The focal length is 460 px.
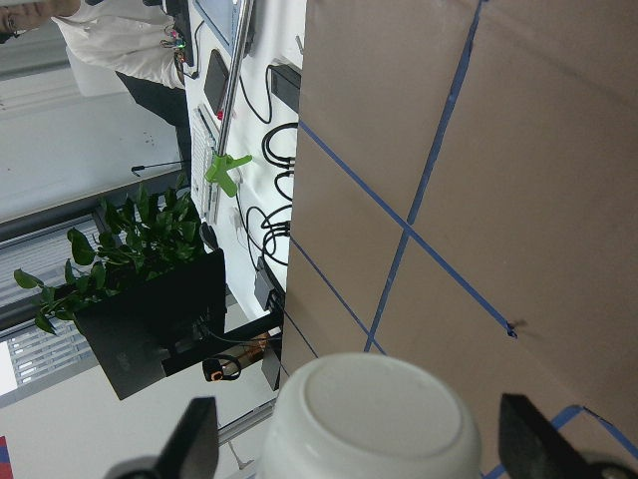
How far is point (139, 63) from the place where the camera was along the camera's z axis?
4.950ft

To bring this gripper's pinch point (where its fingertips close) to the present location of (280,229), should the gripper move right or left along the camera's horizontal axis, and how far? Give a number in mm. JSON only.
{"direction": "left", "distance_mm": 93}

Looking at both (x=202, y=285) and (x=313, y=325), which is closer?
(x=313, y=325)

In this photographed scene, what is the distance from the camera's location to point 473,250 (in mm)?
461

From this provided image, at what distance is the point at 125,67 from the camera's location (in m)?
1.507

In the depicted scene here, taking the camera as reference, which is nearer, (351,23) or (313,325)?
(351,23)

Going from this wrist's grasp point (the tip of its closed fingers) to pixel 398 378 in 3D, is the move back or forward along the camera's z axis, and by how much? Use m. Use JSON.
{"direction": "back", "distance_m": 0.026}

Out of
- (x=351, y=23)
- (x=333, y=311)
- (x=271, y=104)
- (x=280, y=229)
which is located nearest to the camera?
(x=351, y=23)

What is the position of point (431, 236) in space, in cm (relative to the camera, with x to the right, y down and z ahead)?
(12.0, -0.4, 50.7)

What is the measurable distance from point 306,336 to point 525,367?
55.4 cm

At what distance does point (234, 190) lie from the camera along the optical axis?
1.097 meters

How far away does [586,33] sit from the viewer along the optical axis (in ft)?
0.987

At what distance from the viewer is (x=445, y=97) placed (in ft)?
1.381

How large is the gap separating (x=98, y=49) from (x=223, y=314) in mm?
905

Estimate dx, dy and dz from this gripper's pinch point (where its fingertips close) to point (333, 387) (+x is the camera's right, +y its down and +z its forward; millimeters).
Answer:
(-8, -15, -28)

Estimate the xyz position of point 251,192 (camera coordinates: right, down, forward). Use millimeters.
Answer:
(-171, -117, 1140)

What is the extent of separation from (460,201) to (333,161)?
21.8 cm

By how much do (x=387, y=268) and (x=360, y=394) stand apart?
1.578 feet

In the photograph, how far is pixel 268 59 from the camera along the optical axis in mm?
822

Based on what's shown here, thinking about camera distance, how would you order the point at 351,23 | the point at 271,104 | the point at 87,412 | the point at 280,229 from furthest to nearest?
the point at 87,412 → the point at 280,229 → the point at 271,104 → the point at 351,23

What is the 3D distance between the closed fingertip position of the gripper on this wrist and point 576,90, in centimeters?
28.0

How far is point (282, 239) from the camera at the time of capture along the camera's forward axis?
3.299 feet

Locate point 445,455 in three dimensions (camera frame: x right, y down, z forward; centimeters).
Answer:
(3.1, 5.4, 11.5)

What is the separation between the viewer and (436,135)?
1.472ft

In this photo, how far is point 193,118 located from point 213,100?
14.9cm

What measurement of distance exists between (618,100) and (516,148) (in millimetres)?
85

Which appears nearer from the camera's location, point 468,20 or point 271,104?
point 468,20
